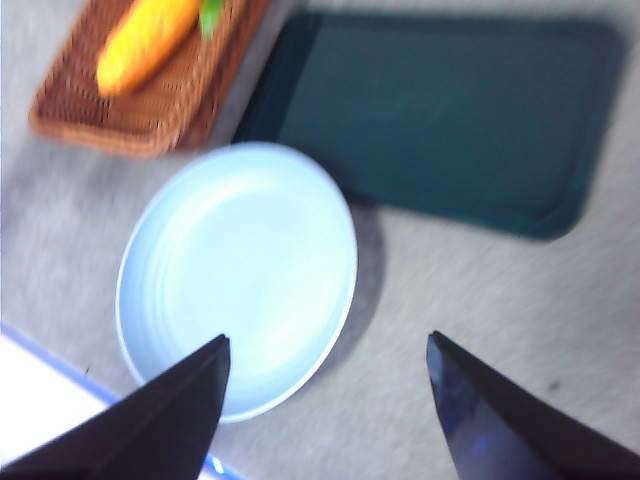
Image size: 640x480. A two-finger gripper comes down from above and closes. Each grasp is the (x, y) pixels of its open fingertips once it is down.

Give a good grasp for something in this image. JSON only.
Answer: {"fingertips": [[269, 191], [289, 147]]}

